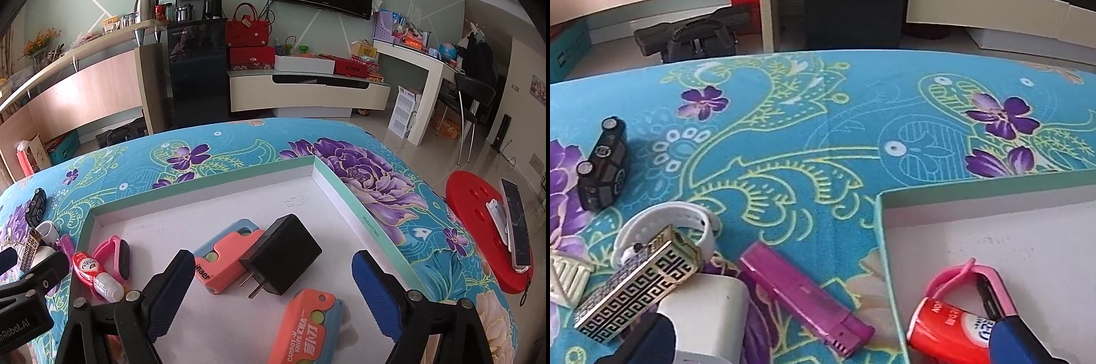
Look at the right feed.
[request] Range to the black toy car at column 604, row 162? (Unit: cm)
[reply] About 21.9 centimeters
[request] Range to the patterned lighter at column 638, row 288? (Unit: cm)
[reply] About 15.8 centimeters
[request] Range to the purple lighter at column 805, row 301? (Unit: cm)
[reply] About 18.2 centimeters
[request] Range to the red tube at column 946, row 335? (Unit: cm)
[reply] About 13.8 centimeters
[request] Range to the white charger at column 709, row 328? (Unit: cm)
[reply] About 15.6 centimeters
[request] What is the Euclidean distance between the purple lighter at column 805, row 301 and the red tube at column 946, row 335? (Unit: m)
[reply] About 0.073 meters
